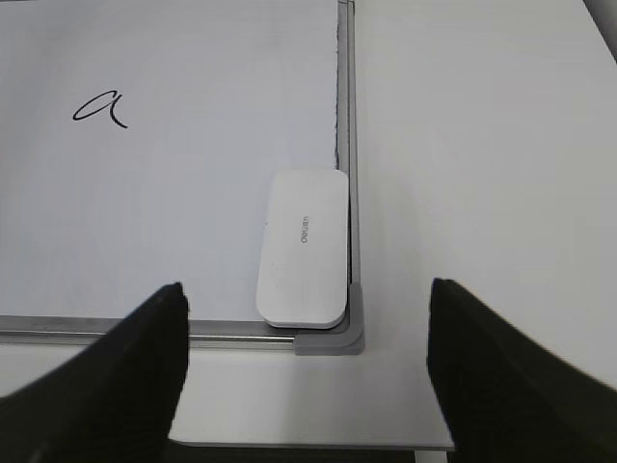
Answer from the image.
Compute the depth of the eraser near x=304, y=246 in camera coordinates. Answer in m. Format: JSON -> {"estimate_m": 0.332}
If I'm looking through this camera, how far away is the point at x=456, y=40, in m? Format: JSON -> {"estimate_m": 0.525}
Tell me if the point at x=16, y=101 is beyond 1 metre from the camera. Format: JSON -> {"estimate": false}
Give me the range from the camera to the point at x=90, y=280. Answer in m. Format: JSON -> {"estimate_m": 0.362}
